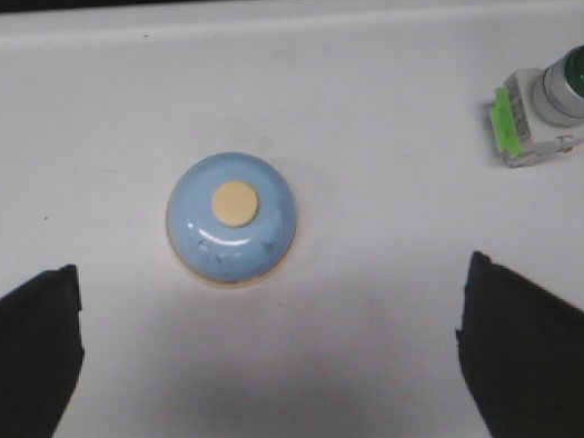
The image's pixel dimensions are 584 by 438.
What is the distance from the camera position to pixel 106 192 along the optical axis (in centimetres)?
26.4

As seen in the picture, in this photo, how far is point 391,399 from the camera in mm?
261

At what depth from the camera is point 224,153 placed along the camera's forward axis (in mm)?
250

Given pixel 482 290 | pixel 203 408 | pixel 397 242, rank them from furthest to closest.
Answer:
1. pixel 397 242
2. pixel 203 408
3. pixel 482 290

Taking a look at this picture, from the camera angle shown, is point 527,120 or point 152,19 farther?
point 152,19

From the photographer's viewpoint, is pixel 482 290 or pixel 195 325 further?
pixel 195 325

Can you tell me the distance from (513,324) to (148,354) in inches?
7.68

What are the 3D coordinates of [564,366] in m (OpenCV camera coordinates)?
(0.037, 0.020, 0.078)

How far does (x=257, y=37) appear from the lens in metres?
0.29

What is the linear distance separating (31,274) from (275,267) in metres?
0.11

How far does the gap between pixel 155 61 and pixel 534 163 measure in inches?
8.19

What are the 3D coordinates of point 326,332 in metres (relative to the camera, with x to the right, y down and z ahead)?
(0.016, 0.053, 0.263)

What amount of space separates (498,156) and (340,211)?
92 mm

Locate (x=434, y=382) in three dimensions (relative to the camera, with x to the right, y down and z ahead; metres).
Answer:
(0.066, 0.076, 0.264)

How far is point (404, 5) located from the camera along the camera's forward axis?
307 mm

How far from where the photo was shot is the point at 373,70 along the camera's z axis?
0.30 m

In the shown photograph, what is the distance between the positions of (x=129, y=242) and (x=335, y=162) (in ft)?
0.36

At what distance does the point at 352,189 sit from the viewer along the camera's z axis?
11.04 inches

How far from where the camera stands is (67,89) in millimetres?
272

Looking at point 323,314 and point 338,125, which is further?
point 338,125

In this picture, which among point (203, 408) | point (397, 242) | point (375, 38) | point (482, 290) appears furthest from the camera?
point (375, 38)

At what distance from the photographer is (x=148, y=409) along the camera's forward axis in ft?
0.81

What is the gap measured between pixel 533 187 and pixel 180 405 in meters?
0.21
